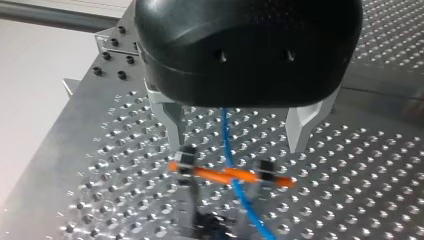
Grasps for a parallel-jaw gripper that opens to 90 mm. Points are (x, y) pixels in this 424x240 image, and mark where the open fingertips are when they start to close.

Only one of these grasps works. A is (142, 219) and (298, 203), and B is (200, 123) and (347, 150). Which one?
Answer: A

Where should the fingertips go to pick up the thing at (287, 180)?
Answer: [[135, 190], [312, 228]]

